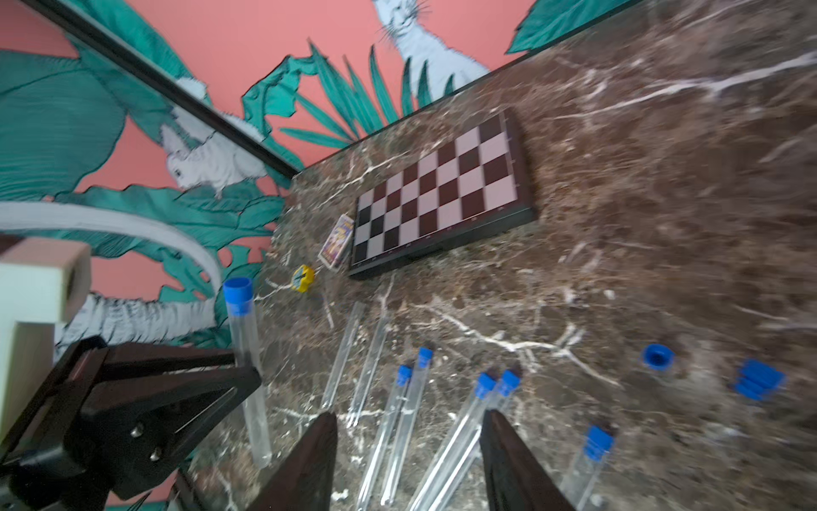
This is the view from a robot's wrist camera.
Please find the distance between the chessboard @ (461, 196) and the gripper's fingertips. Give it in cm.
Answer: 29.5 centimeters
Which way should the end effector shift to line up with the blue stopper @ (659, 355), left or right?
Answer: right
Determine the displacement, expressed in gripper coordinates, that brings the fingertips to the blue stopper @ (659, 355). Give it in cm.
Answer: right 18.4 centimeters, down 6.1 centimeters, forward 9.6 centimeters
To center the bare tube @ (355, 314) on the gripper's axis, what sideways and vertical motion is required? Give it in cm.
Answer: left 7.7 centimeters, down 17.4 centimeters
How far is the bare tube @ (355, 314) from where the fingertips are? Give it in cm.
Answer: 35.1 centimeters
